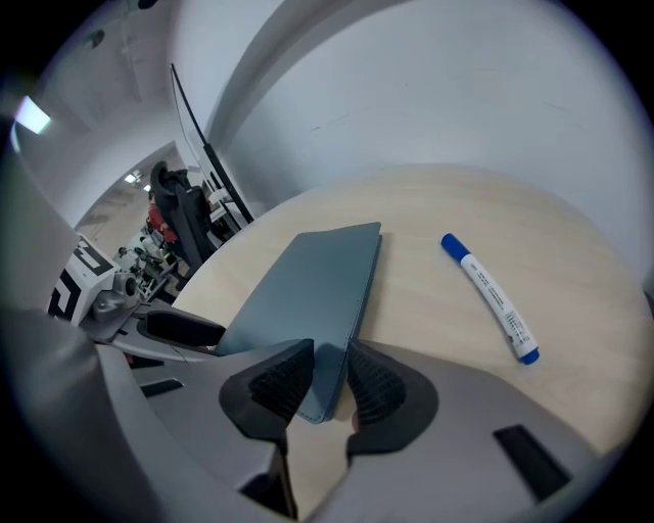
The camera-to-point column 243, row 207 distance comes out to 77.7 centimetres.
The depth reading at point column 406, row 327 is 11.3 centimetres.
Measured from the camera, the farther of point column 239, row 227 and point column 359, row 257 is point column 239, row 227.
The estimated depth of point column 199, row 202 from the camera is 107.0 centimetres.
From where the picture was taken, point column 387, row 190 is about 34.1 centimetres away.
